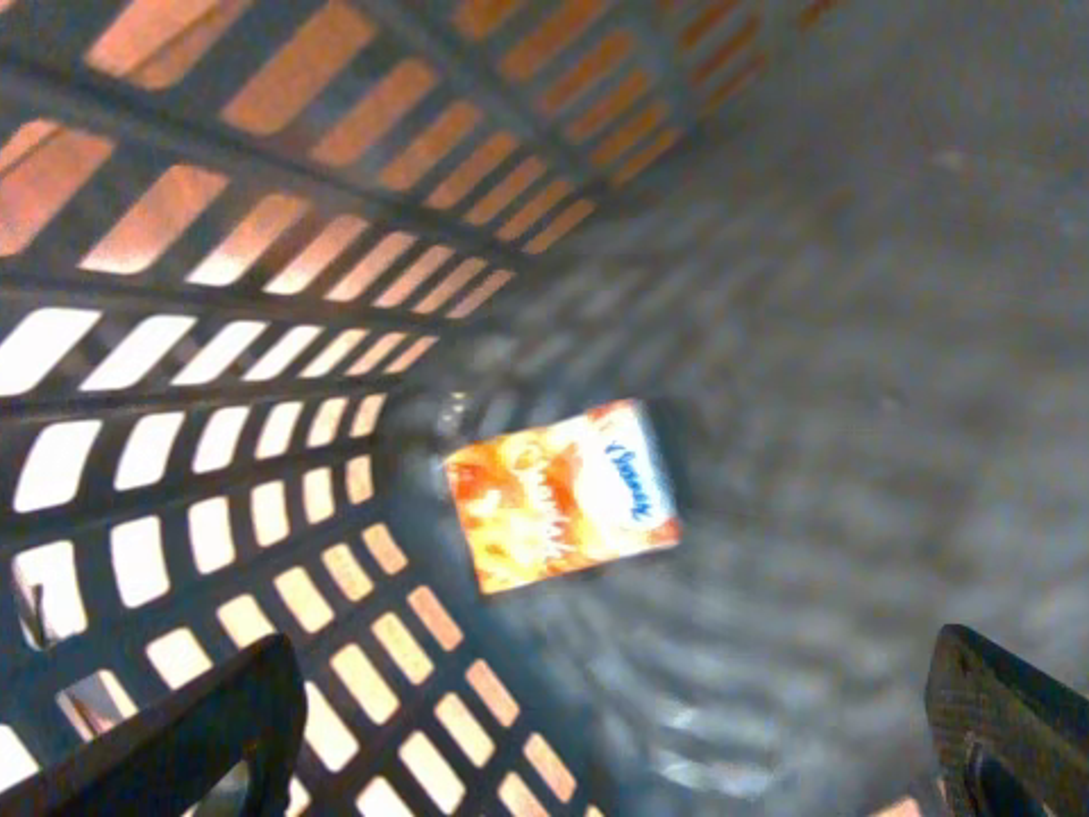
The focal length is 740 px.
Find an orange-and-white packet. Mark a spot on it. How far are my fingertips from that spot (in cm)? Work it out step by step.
Where the fingertips would meet: pixel (613, 670), depth ≈ 9.5 cm
Orange-and-white packet: pixel (561, 486), depth ≈ 26.4 cm
Forward = object depth − fingertip depth = 26.4 − 9.5 = 16.9 cm
Right of the fingertips ≈ -2.0 cm
Down from the fingertips ≈ -0.6 cm
Total distance = √(forward² + right² + down²) = √(16.9² + (-2.0)² + (-0.6)²) = 17.0 cm
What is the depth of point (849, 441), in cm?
26.5
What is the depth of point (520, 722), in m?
0.291
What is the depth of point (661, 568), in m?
0.284
